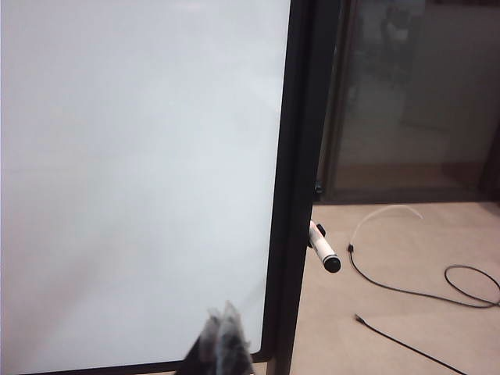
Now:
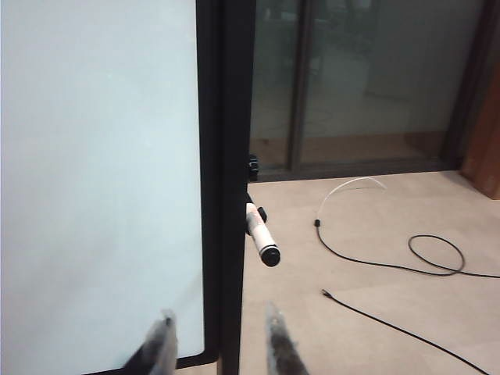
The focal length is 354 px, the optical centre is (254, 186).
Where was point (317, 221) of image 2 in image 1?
[350, 247]
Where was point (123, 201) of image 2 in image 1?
[211, 213]
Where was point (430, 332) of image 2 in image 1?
[465, 364]
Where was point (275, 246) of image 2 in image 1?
[336, 256]
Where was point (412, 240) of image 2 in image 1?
[449, 270]
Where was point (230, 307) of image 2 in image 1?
[287, 310]
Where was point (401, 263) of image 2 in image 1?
[437, 293]
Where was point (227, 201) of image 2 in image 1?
[294, 218]
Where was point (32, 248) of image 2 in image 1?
[138, 247]
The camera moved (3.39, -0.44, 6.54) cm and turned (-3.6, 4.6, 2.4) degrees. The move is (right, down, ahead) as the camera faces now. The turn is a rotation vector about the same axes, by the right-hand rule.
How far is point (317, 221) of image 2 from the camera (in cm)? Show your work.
Match in image 1: (350, 247)
Lens distortion: small
Corrected for the turn = (350, 247) rotated by (3.6, -4.6, -2.4) degrees = (321, 220)
Disparity in x = 321 − 317 = 4 px, too small to triangulate
Depth by eye ≈ 176.3 cm
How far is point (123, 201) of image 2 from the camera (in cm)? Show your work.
Match in image 1: (211, 213)
Lens distortion: small
Corrected for the turn = (211, 213) rotated by (3.6, -4.6, -2.4) degrees = (183, 193)
Disparity in x = 183 − 123 = 60 px
Pixels from centre = 183 − 254 = -71 px
Depth = (focal length × move right − pixels from centre × move ahead) ÷ disparity = (354 × 3.39 − (-71) × 6.54) ÷ 60 = (1200.06 − (-464.34)) ÷ 60 = 1664.4 ÷ 60 = 27.7 cm
